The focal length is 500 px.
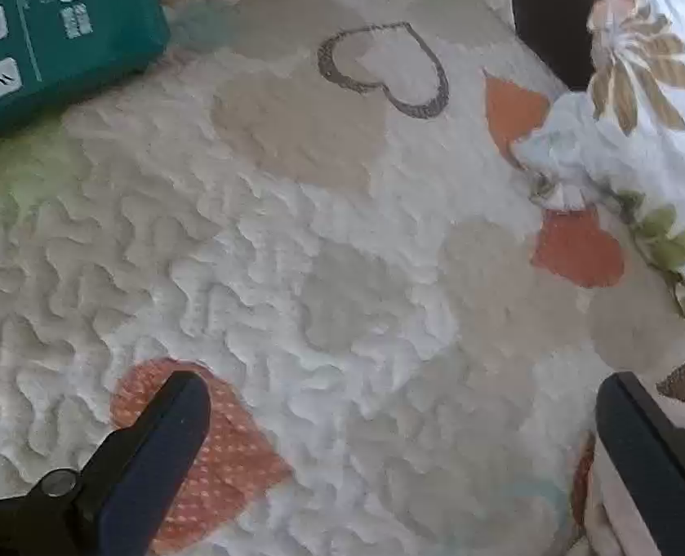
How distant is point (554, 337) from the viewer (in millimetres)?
307

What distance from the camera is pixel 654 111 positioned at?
0.330 meters

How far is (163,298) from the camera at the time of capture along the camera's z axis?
0.762ft

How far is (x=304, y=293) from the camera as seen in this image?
261 millimetres

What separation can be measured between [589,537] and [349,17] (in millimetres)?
414

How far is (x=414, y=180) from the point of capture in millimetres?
321

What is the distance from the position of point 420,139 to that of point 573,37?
0.258 m

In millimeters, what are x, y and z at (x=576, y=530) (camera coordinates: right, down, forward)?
(134, 156, 251)

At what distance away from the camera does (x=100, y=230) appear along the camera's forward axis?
231 millimetres

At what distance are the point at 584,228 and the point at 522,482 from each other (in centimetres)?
20.6

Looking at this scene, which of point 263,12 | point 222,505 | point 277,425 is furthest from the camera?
point 263,12

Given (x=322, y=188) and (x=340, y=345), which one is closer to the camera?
(x=340, y=345)

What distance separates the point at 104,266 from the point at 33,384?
0.068 m

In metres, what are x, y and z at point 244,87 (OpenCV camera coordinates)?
(-0.066, -0.121, 0.304)

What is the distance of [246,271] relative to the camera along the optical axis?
0.255 m

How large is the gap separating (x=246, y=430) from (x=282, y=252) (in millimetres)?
96

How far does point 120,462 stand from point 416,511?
18.9 cm

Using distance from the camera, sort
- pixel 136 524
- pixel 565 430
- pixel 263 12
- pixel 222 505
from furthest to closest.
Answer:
pixel 263 12
pixel 565 430
pixel 222 505
pixel 136 524

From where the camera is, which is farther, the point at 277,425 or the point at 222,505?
the point at 277,425

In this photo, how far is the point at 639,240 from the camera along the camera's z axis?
0.368m

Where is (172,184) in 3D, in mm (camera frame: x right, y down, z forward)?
(-92, -49, 257)

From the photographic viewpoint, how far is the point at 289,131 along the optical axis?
0.301m
